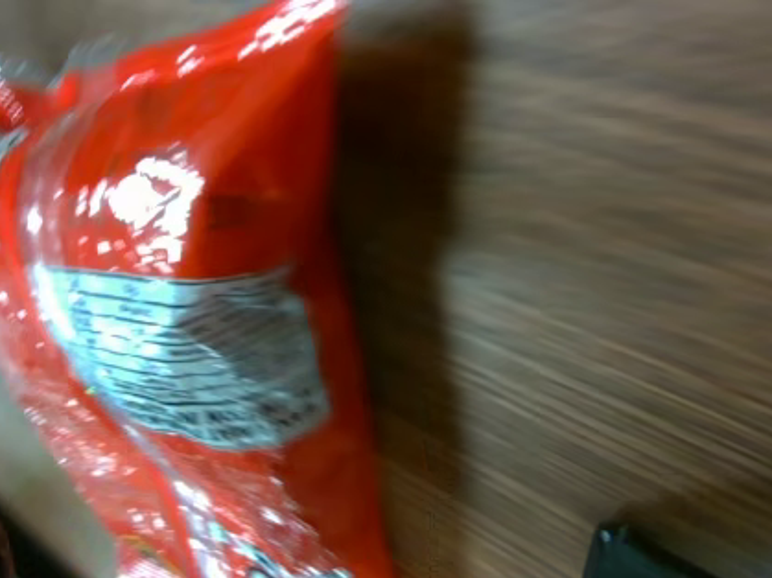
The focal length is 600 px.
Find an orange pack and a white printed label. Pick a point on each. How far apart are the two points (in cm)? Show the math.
Orange pack: pixel (126, 177), depth ≈ 7.8 cm
White printed label: pixel (190, 350), depth ≈ 8.3 cm
Offset in the image plane ≈ 2.4 cm
Depth offset = 8.3 − 7.8 = 0.5 cm
Distance = √(offset in the image plane² + depth offset²) = √(2.4² + 0.5²) = 2.5 cm
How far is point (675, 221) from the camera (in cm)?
6.9
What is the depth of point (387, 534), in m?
0.136
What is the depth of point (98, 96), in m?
0.088
